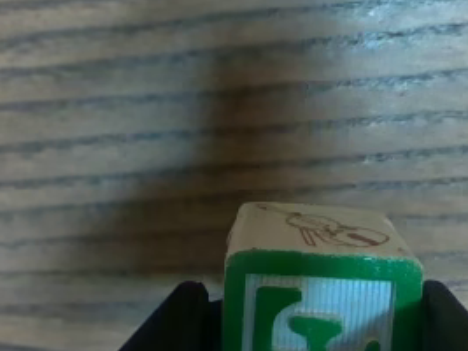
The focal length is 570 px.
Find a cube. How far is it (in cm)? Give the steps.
Position in the image: (323, 271)
Endpoints: (223, 314), (417, 323)
Span in the image = sqrt((417 - 223)^2 + (323 - 314)^2) = 194 px
Physical span: about 2.7 cm
Depth = focal length * physical span / span in the image = 570 * 2.7 / 194 = 7.9 cm
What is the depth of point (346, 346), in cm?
8.0
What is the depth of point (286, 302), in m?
0.08
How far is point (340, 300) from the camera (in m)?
0.08
